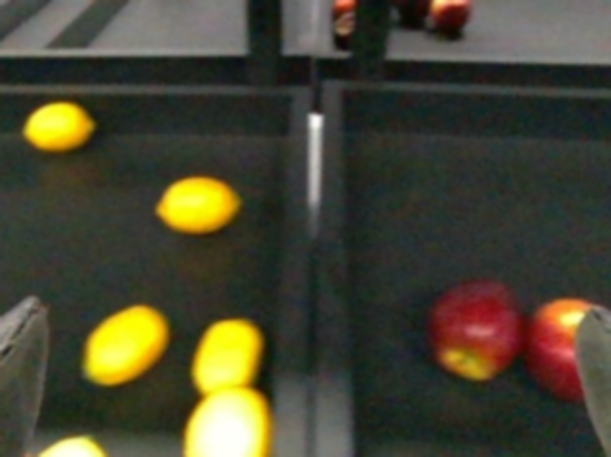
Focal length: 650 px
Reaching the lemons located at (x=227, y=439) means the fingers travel 3.1 cm left, 32.4 cm down and 23.4 cm forward.
